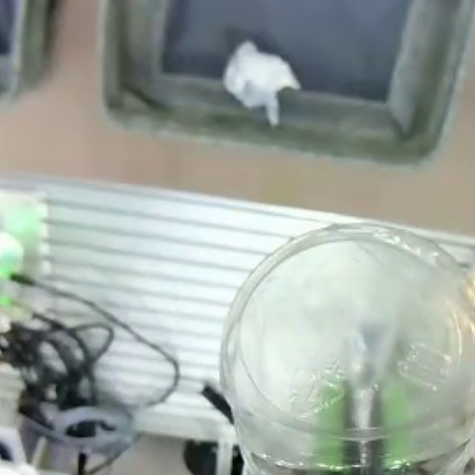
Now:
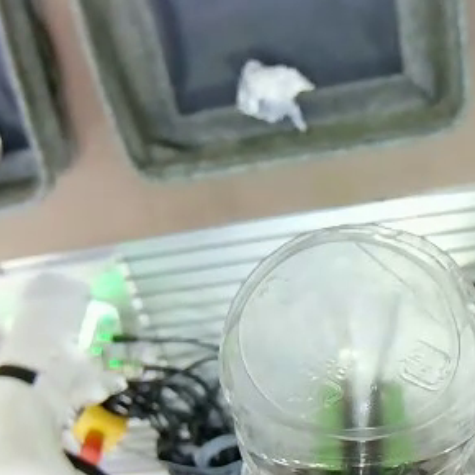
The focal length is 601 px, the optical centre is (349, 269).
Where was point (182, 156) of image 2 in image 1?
[152, 111]
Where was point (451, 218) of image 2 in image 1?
hidden
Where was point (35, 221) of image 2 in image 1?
out of view
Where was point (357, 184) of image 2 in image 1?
[305, 194]
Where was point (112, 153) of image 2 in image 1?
[81, 87]
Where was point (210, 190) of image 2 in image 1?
[162, 155]
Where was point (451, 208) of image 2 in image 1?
hidden
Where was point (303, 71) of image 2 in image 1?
[294, 69]
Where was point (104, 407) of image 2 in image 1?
out of view
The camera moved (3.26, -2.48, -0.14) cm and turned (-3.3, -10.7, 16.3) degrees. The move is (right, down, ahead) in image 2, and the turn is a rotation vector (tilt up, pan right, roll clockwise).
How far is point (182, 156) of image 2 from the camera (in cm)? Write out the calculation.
Same point in image 1: (152, 111)
Lens distortion: too large to triangulate
Depth by eye ≈ 50.8 cm
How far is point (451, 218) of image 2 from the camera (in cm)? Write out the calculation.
Same point in image 1: hidden, so can't triangulate
Depth by eye ≈ 77.1 cm
